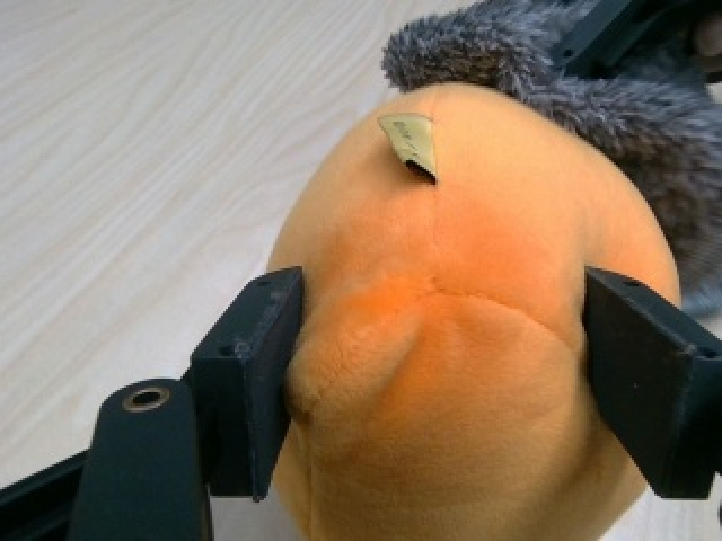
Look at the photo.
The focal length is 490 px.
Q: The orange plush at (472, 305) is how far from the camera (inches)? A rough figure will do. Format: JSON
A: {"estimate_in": 3}
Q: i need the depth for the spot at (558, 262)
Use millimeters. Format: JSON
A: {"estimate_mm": 79}
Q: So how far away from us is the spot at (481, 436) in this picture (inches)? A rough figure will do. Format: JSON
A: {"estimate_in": 3}
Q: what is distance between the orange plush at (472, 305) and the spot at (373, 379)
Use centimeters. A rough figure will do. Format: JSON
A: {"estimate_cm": 2}
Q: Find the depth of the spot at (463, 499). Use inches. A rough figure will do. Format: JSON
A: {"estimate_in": 3}
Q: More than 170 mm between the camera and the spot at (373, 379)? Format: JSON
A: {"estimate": false}
